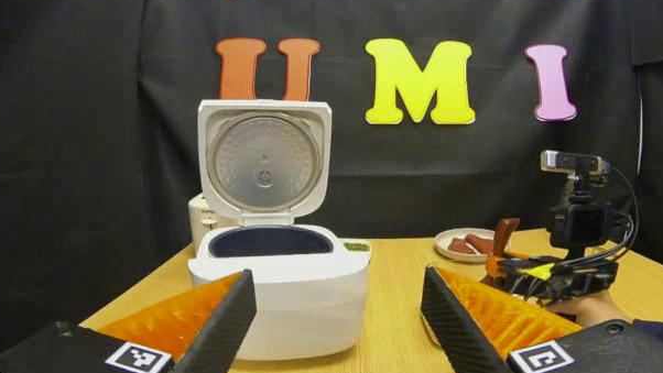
Straight-line distance, the surface at <372, 140> to the white rice cooker @ <278, 293>?
A: 49.4 cm
B: 70.7 cm
C: 101.1 cm
Answer:
B
Straight-line distance, the surface at <216, 241> to the surface at <349, 74>?
A: 28.1 cm
B: 43.6 cm
C: 18.1 cm
D: 67.9 cm
Answer:
D
Straight-line distance, the surface at <156, 288> to the surface at <245, 59>?
A: 20.0 cm
B: 75.3 cm
C: 38.8 cm
Answer:
B
